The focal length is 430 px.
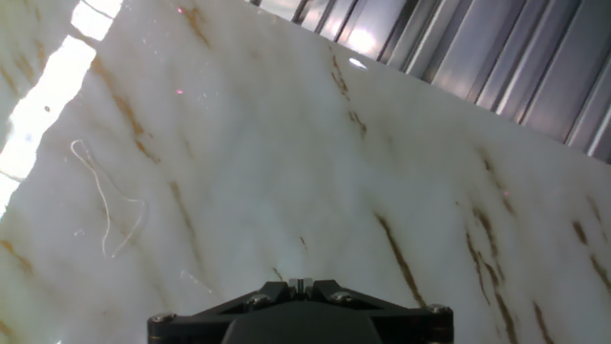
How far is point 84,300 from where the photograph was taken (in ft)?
1.207

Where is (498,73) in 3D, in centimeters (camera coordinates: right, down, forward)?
(15.7, -7.8, 35.7)

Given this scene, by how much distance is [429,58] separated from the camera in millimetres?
362

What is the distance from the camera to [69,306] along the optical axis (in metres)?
0.368

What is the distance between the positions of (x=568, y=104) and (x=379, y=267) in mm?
203

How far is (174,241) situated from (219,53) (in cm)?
16.4

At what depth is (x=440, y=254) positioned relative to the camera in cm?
35.1

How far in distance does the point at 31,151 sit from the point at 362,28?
0.305 m

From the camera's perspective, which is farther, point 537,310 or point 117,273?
point 117,273

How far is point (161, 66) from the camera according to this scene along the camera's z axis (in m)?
0.373

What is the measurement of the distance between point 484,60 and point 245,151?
212 millimetres

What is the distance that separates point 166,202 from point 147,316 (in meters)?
0.097

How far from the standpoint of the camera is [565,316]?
0.344 meters

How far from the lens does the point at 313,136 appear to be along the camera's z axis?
362 mm

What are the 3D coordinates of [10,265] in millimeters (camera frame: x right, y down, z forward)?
(-258, 84, 373)

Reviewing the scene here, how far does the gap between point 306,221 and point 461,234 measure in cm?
12.6

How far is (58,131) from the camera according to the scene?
0.376 metres

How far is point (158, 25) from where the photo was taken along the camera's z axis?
0.375m

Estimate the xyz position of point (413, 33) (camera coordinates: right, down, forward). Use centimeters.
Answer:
(8.9, -11.3, 36.3)
